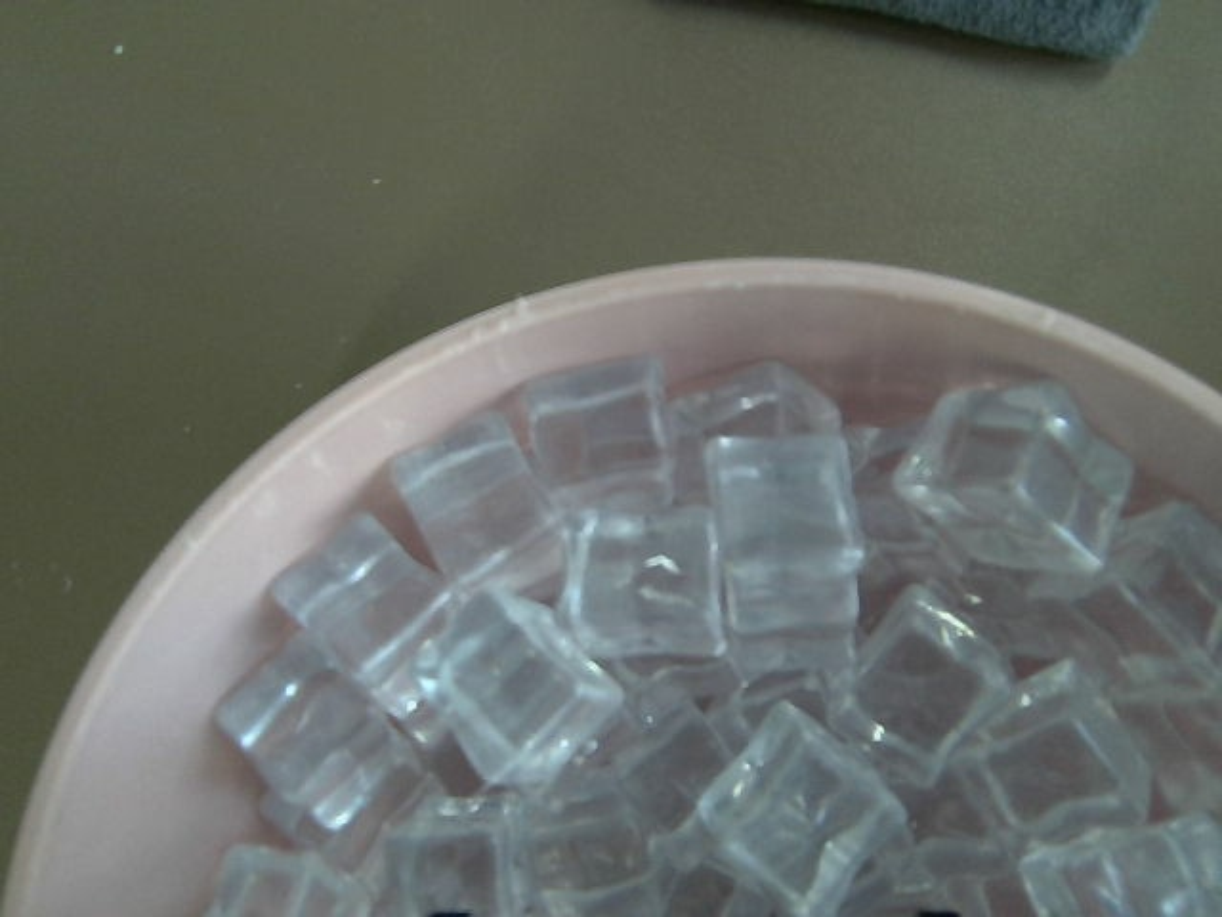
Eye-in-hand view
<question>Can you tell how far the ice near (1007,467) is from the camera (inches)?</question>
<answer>About 4.9 inches</answer>
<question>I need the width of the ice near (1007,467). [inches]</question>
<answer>About 1.2 inches</answer>
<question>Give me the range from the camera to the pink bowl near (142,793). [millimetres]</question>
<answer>About 130 millimetres</answer>
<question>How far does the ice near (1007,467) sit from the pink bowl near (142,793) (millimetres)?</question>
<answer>About 135 millimetres</answer>
